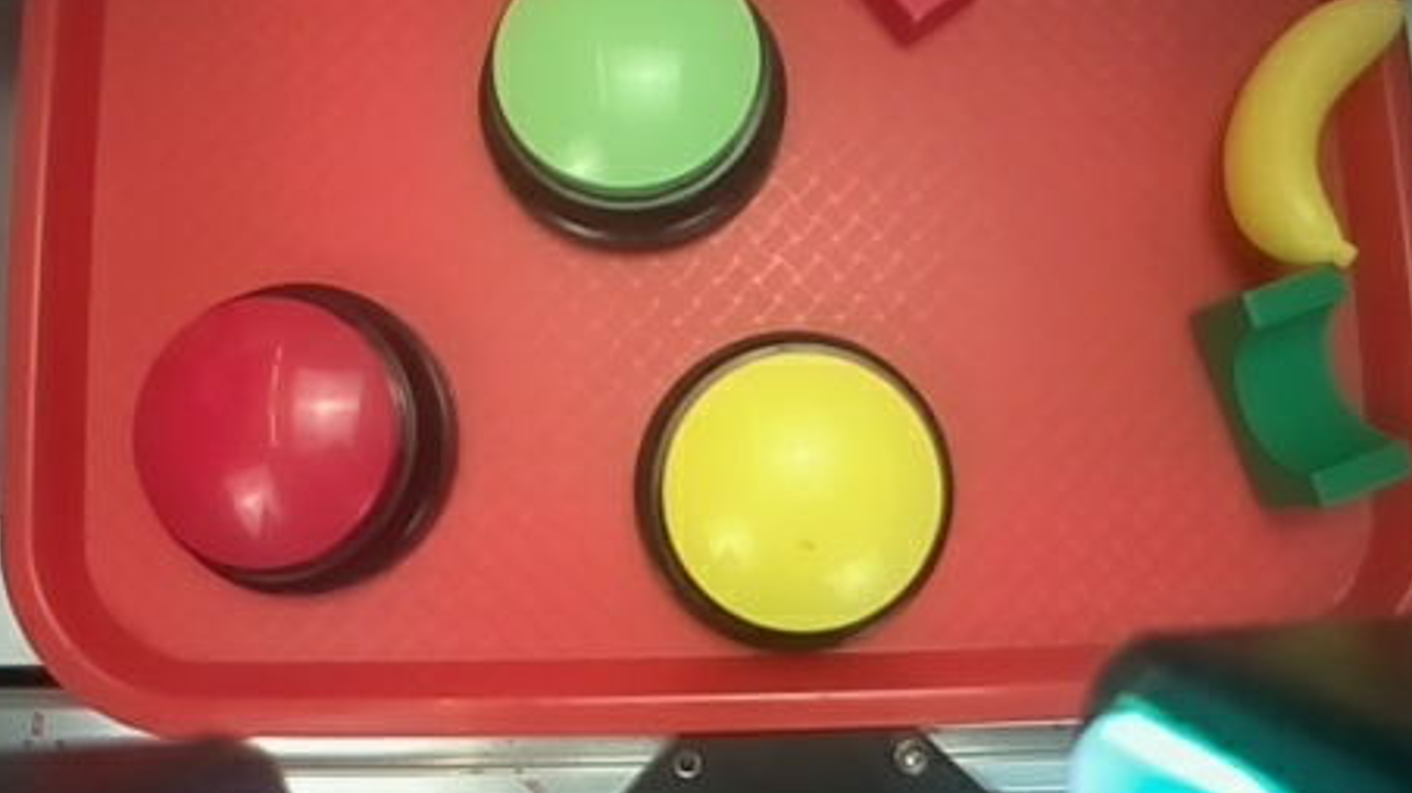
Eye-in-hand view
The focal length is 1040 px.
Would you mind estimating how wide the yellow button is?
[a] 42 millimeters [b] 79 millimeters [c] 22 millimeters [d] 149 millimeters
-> b
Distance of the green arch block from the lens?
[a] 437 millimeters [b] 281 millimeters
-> b
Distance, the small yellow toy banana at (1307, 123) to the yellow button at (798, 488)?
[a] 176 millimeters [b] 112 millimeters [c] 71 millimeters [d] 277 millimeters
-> a
